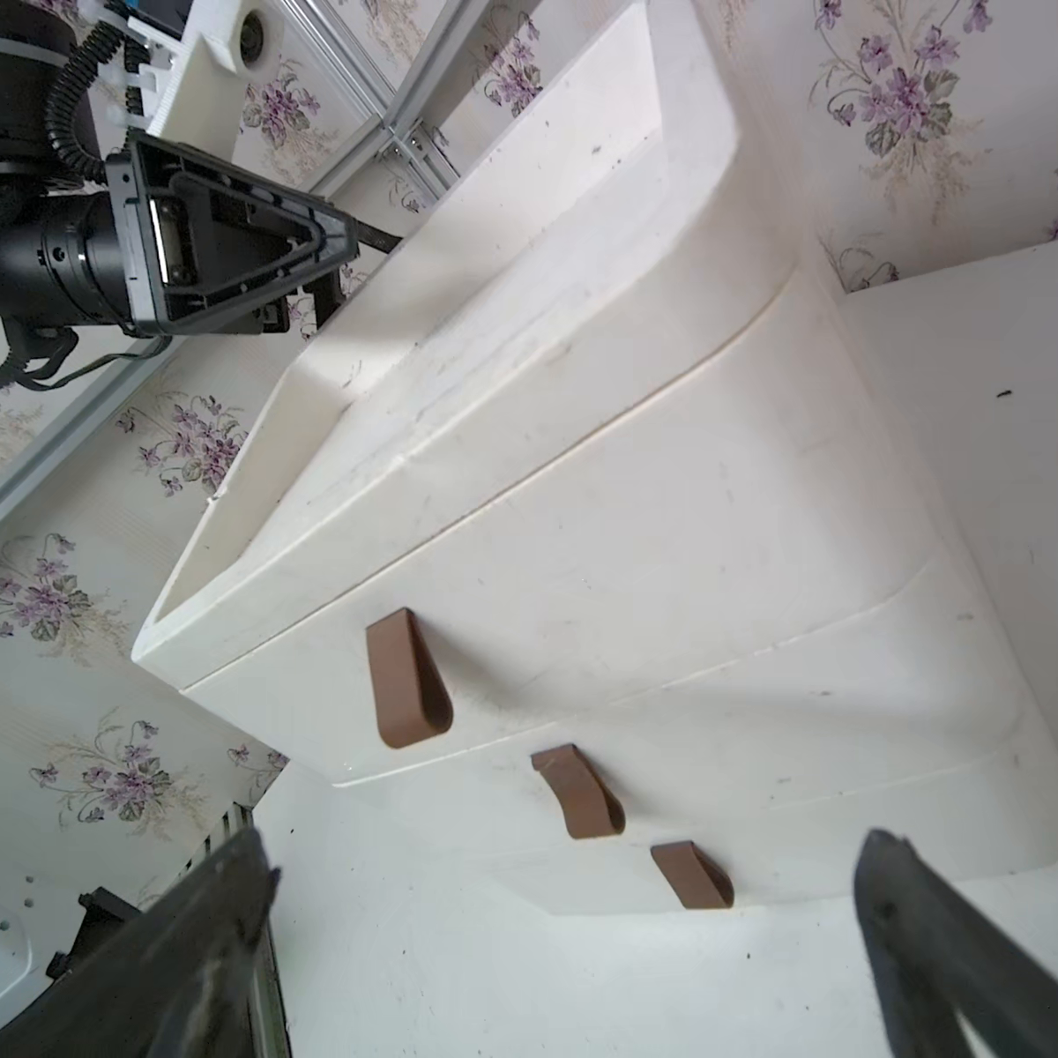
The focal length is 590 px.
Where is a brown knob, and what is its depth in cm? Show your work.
Location: (410, 699)
Edge pixels: (378, 621), (423, 739)
Apparent size = sqrt((423 - 378)^2 + (739 - 621)^2) = 126 px
Actual size ≈ 3.4 cm
Depth = focal length * actual size / apparent size = 590 * 3.4 / 126 = 15.9 cm
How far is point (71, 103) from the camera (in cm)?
27.1
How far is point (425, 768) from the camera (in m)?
0.224
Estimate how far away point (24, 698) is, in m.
0.619
